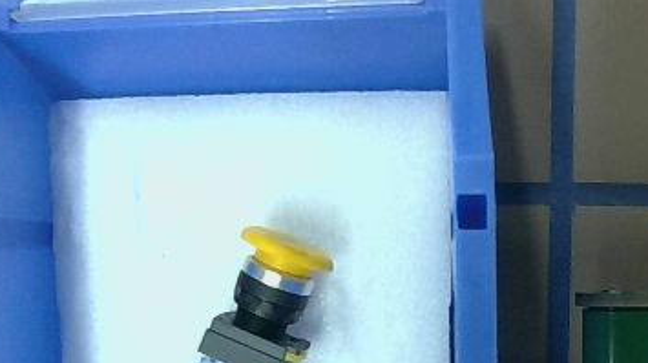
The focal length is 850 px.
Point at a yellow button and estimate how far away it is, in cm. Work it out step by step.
Position in the image: (282, 254)
Endpoints: (244, 238), (329, 270)
Size in pixels = sqrt((329 - 244)^2 + (270 - 238)^2) = 91 px
True size ≈ 3.5 cm
Depth = focal length * true size / size in pixels = 850 * 3.5 / 91 = 32.7 cm
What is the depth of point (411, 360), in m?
0.350
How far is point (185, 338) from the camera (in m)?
0.358
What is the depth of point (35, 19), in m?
0.323
